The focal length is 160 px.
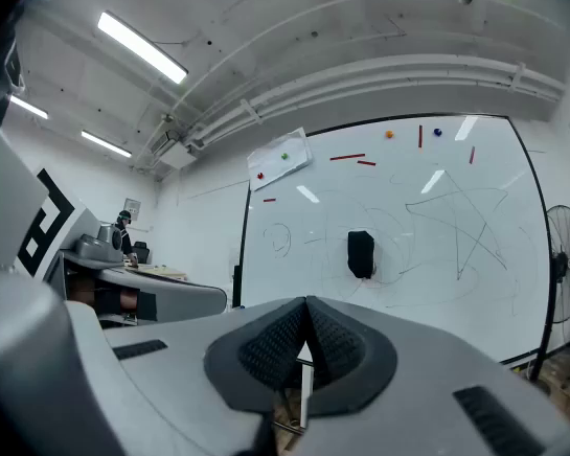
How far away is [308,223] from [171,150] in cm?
368.2

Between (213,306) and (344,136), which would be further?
(344,136)

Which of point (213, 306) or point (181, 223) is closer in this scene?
point (213, 306)

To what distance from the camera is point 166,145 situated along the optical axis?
2.72 metres

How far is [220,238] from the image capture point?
222.2 cm

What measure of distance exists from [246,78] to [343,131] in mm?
2239

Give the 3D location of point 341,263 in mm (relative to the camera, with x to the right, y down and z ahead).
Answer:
(171, 110, 460)

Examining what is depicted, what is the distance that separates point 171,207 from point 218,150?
2029 millimetres

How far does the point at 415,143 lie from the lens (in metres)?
0.39

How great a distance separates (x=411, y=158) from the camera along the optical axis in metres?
0.39

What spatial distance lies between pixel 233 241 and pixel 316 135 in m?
1.75

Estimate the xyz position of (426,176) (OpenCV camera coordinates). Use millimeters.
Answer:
(433, -158, 358)

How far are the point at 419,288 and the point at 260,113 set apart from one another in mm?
2215

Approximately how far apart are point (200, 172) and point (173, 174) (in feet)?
6.41

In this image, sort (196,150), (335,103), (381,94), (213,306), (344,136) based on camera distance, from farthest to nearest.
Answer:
(196,150) > (335,103) > (381,94) > (344,136) > (213,306)

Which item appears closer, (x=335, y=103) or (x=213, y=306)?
(x=213, y=306)

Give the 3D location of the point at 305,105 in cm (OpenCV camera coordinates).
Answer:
(20.2, -138.2, 147.5)

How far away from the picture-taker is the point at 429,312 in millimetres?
298

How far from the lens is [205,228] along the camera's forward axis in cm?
250.2

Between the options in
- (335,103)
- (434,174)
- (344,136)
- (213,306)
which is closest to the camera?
(213,306)

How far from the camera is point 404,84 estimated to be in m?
0.91

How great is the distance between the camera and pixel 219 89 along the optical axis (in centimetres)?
192.8

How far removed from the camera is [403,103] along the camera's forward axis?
1.10 metres
